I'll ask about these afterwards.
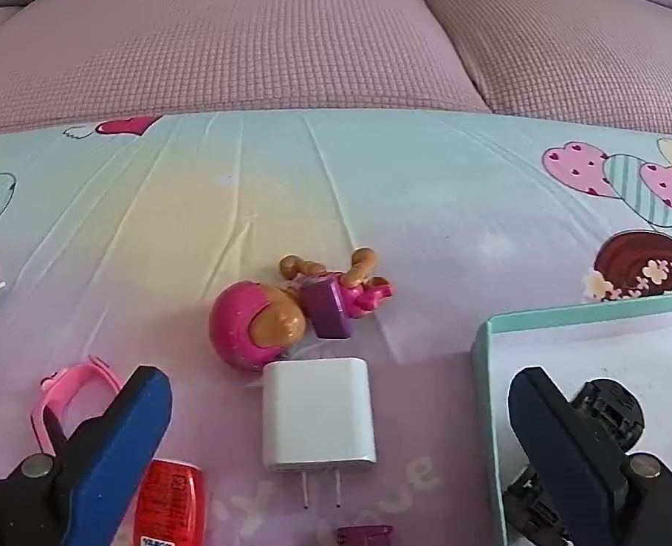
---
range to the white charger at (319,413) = 164 mm.
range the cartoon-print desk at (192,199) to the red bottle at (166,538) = 185 mm.
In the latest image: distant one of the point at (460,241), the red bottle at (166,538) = The point at (460,241).
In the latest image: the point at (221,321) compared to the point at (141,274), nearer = The point at (221,321).
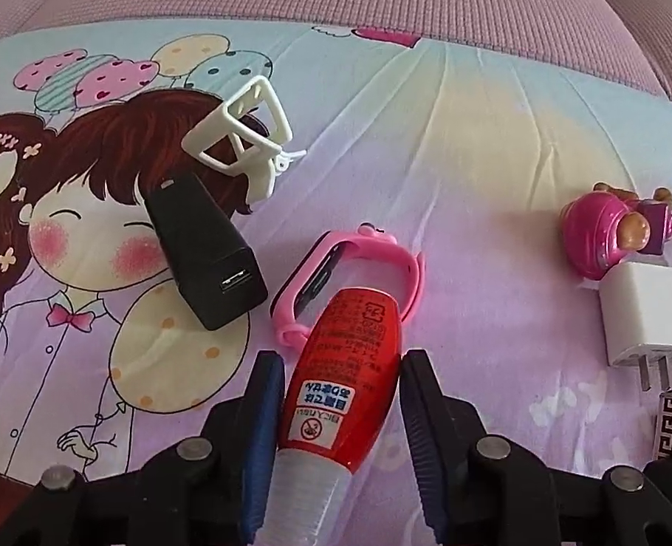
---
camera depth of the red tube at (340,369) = 113 mm.
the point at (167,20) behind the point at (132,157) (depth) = 104 mm.
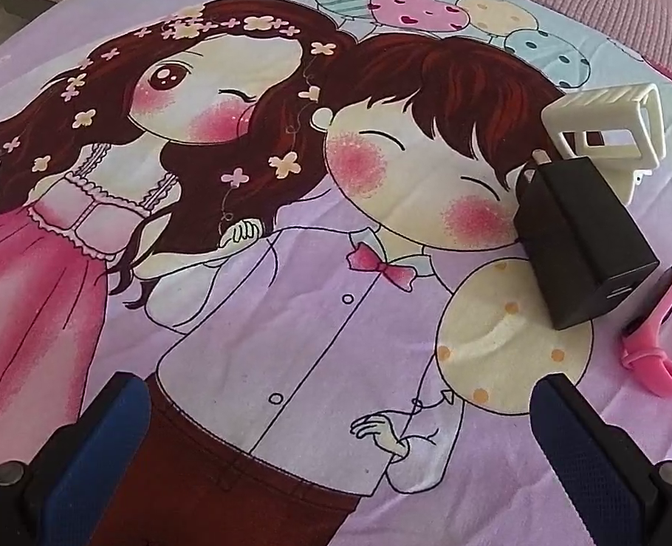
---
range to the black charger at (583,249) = 131 mm.
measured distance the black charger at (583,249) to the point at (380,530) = 109 mm.
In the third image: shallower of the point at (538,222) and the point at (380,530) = The point at (380,530).
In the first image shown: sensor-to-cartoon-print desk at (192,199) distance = 255 mm.
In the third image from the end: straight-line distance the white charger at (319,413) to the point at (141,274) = 124 mm.
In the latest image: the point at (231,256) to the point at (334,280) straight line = 39 mm.
